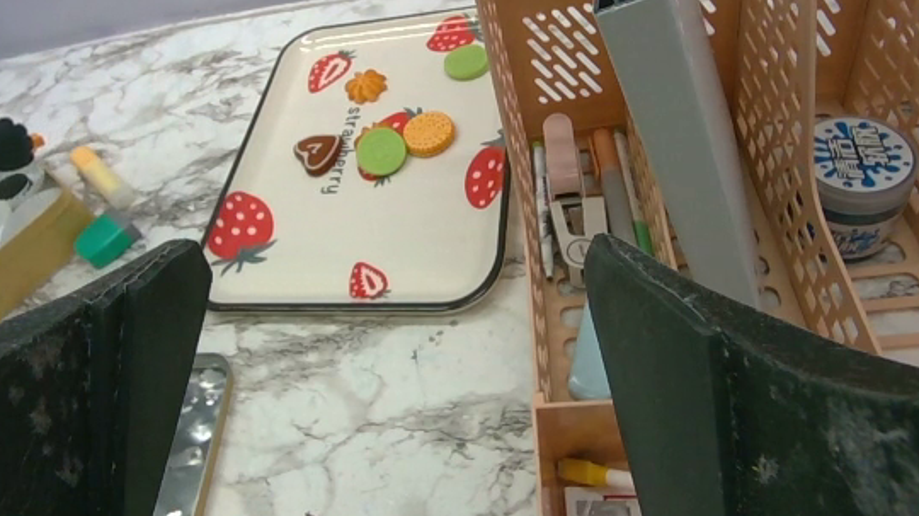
Is it true that advancing the gripper 9.9 centimeters would make its fingertips overshoot the white strawberry tray seen at (339, 240)?
[1] Yes [2] No
Answer: [2]
What should the robot do to move the white strawberry tray seen at (339, 240) to where the small orange cookie seen at (431, 133) is? Give the distances along the camera's left/right, up/down and forward/back.
[1] left by 7.7 centimeters, then up by 9.1 centimeters, then forward by 3.8 centimeters [2] left by 7.7 centimeters, then down by 9.1 centimeters, then forward by 3.8 centimeters [3] right by 7.7 centimeters, then down by 9.1 centimeters, then forward by 3.8 centimeters [4] right by 7.7 centimeters, then up by 9.1 centimeters, then forward by 3.8 centimeters
Answer: [4]
